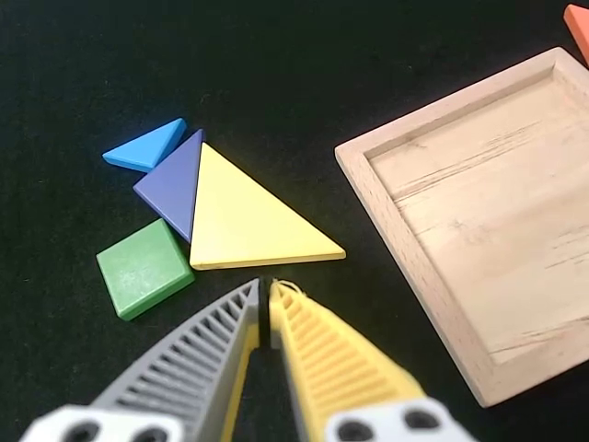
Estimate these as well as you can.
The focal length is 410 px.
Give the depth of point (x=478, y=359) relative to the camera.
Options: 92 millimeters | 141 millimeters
141 millimeters
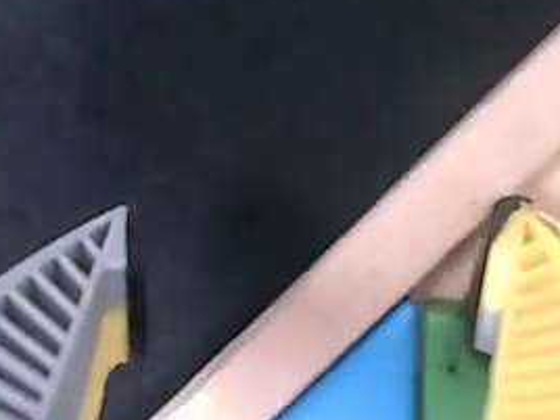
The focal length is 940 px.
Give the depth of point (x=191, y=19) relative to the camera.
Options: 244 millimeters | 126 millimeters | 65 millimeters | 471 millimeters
126 millimeters
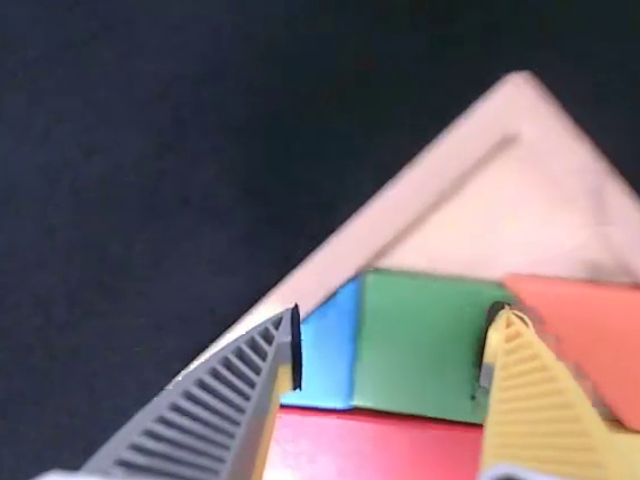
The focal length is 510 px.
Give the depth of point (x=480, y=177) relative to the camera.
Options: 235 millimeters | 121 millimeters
121 millimeters
